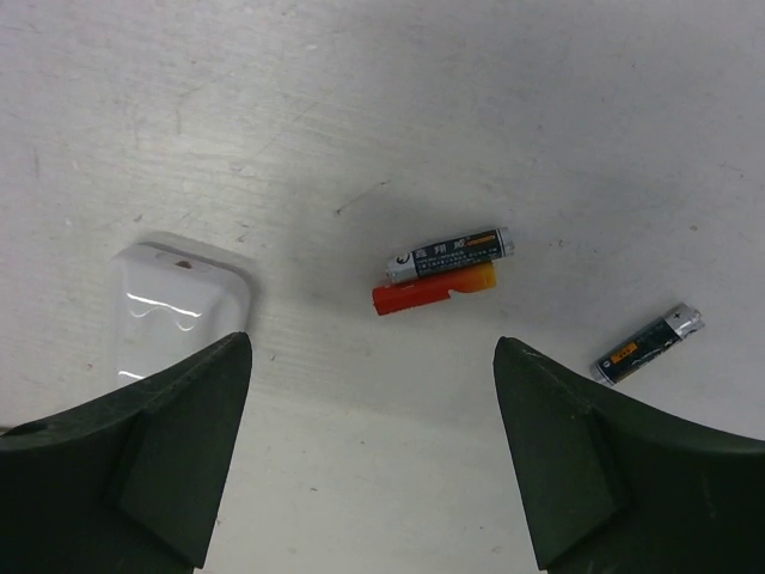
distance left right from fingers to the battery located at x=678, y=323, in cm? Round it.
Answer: 11 centimetres to the right
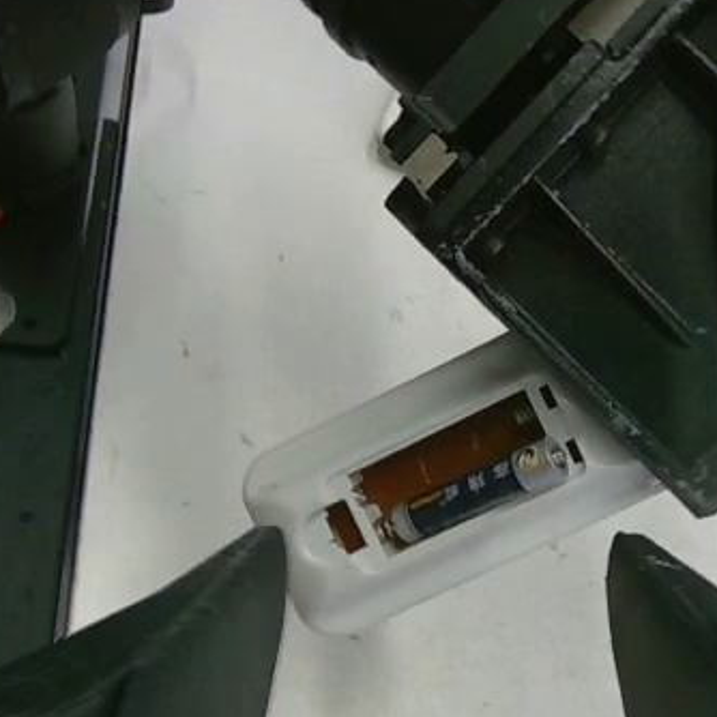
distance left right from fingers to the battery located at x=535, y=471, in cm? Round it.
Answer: 2 centimetres to the right
